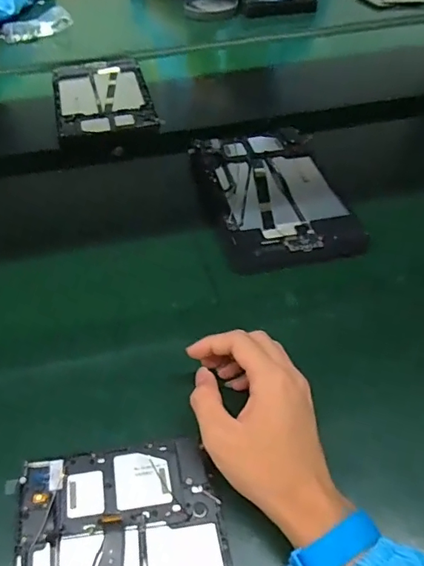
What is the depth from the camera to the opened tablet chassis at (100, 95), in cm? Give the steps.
Edge pixels: (54, 106), (149, 93)
Actual size parallel to the image plane ≈ 15.8 cm
Size in pixels = sqrt((149 - 54)^2 + (106 - 93)^2) = 96 px
Focal length ≈ 470 px
Distance from the camera = focal length * actual size / size in pixels = 470 * 15.8 / 96 = 77.4 cm
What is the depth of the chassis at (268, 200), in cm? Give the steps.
Edge pixels: (221, 246), (360, 221)
Actual size parallel to the image plane ≈ 17.7 cm
Size in pixels = sqrt((360 - 221)^2 + (246 - 221)^2) = 141 px
Distance from the camera = focal length * actual size / size in pixels = 470 * 17.7 / 141 = 59.0 cm
